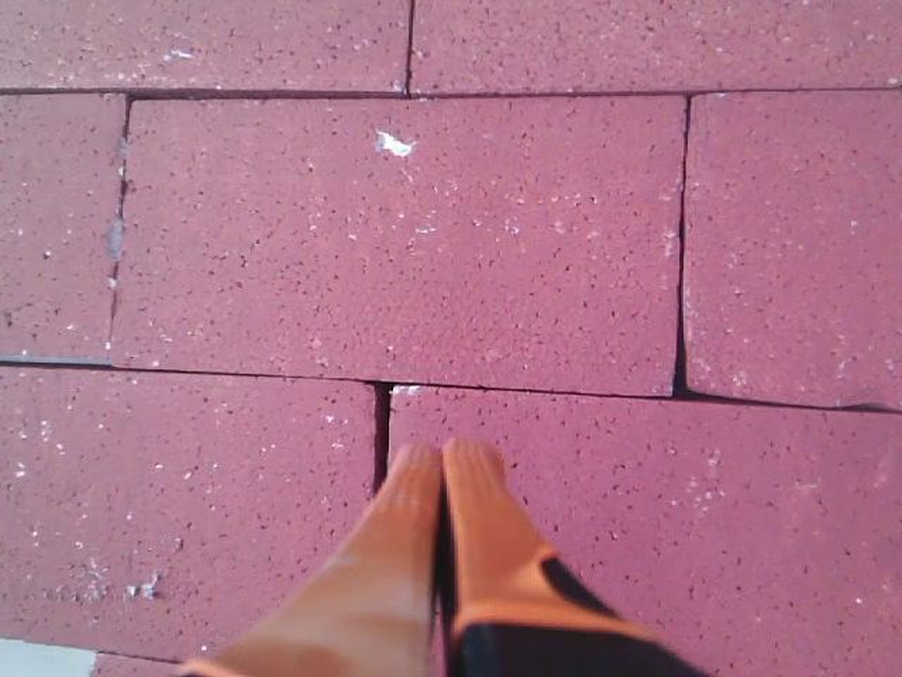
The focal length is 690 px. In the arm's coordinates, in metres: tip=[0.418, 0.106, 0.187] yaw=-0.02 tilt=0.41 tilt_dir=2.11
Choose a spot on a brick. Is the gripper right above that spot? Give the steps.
Brick: at (794, 285)
Where the gripper would land: (529, 386)
Offset right in the picture ≈ 0.097 m
Offset up in the picture ≈ 0.042 m
Picture right, in the arm's axes = (cos(yaw), sin(yaw)) = (cos(-0.02), sin(-0.02)) = (1.000, -0.020)
Picture up, in the arm's axes = (-sin(yaw), cos(yaw)) = (0.020, 1.000)
Move = offset right × picture right + offset up × picture up = 0.097 × (1.000, -0.020) + 0.042 × (0.020, 1.000) = (0.098, 0.040) m
New position = tip + move = (0.418, 0.106) + (0.098, 0.040) = (0.516, 0.146) m
Length of the move = √(0.098² + 0.040²) = 0.106 m
Lined up (within 0.02 m)? 0.106 ≥ 0.02, so no
